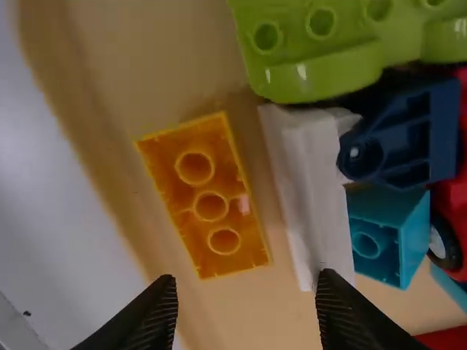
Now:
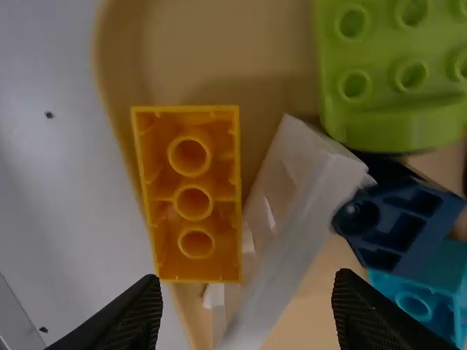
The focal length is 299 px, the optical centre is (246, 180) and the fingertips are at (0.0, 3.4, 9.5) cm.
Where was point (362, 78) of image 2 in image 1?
[273, 29]
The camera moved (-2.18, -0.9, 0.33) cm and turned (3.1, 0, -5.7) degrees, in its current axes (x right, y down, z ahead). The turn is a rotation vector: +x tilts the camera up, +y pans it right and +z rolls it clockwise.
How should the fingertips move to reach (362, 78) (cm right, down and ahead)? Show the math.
In image 1: (273, 29)
Lens distortion: small
With the camera's turn undone = (273, 29) rotated by (-3.1, 0, 5.7) degrees = (286, 52)
Parallax in x = 286 − 362 = -76 px
Pixels from centre = 286 − 246 = 40 px
Depth = (focal length × move right − pixels from centre × move ahead) / parallax = (299 × (-2.18) − 40 × 0.33) / (-76) = (-651.82 − 13.2) / (-76) = -665.02 / (-76) = 8.8 cm
Right of the camera = (x − centre x) × depth / focal length = (362 − 246) × 8.8 / 299 = 3.4 cm
Down from the camera = (y − centre y) × depth / focal length = (78 − 180) × 8.8 / 299 = -3.0 cm
Offset = (right, down, depth) − fingertips = (3.4, -3.0, 8.8) − (0.0, 3.4, 9.5) = (3.4, -6.4, -0.7) cm
If I closed now, would that point be between the fingertips? no
